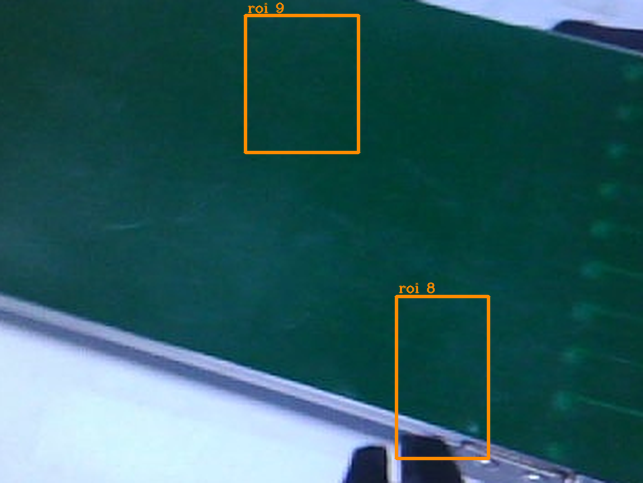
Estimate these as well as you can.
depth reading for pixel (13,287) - 30 cm
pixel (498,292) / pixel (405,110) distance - 7 cm
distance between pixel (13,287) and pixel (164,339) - 5 cm
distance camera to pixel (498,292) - 29 cm
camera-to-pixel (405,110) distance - 31 cm
